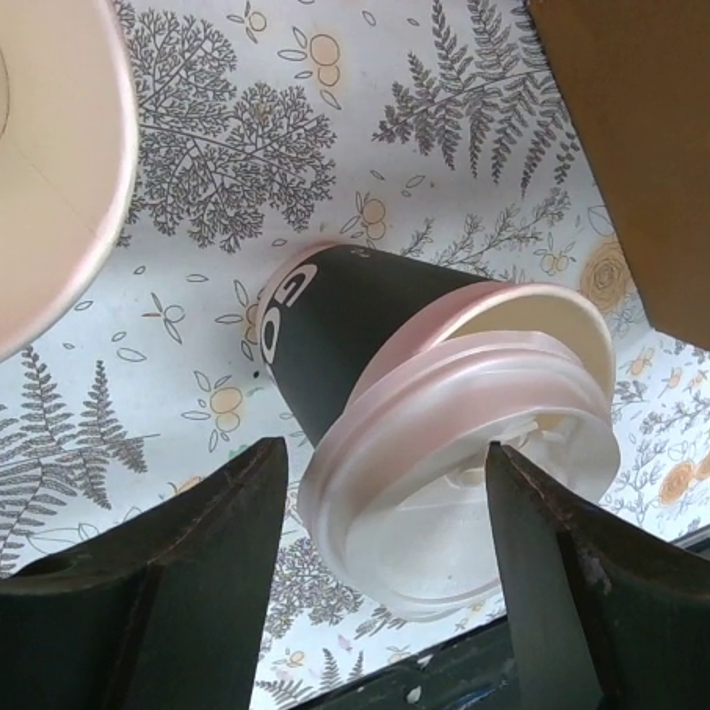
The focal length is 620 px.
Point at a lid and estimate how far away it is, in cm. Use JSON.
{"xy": [392, 486], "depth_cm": 13.7}
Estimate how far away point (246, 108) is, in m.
0.204
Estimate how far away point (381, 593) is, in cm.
16.0
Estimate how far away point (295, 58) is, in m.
0.205
